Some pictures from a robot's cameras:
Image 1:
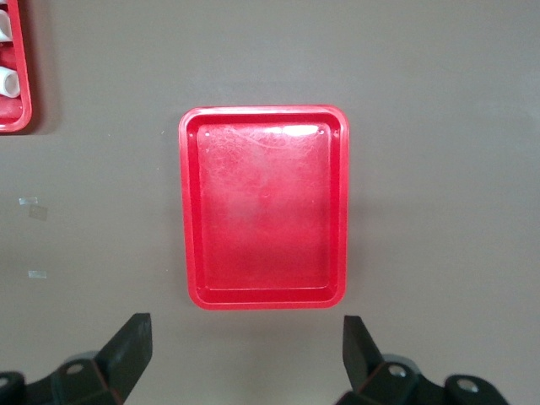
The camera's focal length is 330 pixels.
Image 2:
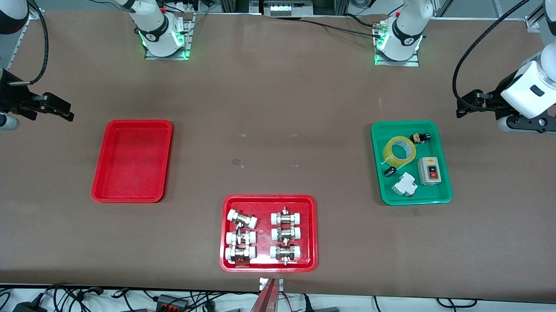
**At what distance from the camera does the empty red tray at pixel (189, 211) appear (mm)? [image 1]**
523 mm.

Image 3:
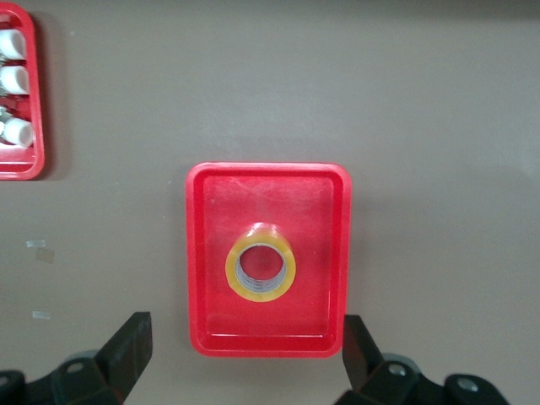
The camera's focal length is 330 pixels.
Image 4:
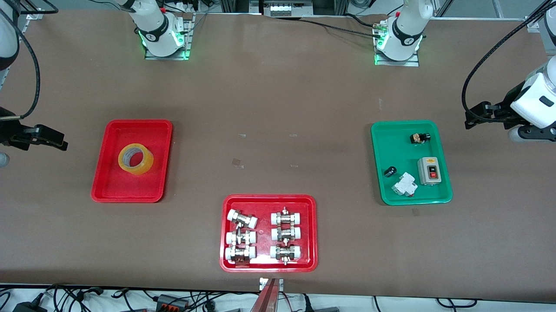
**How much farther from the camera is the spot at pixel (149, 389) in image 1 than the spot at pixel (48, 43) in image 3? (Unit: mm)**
88 mm.

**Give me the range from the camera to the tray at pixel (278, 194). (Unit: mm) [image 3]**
550 mm.

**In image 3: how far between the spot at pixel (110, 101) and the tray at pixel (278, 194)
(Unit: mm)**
316 mm.

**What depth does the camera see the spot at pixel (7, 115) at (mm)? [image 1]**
516 mm.

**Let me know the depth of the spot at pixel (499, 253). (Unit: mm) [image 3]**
561 mm.

